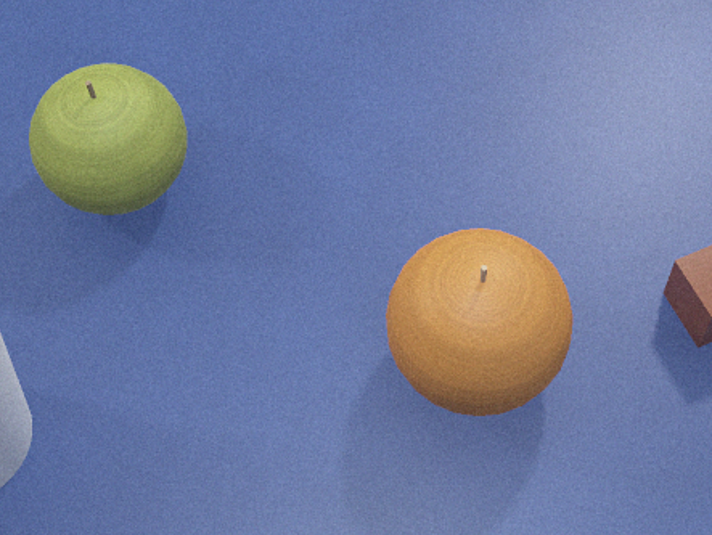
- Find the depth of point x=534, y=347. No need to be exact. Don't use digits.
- forty-eight centimetres
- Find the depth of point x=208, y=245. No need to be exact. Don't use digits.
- fifty-eight centimetres
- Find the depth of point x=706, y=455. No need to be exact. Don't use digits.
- fifty-one centimetres
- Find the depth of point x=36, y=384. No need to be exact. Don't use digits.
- fifty-five centimetres
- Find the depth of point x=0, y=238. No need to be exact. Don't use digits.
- fifty-eight centimetres
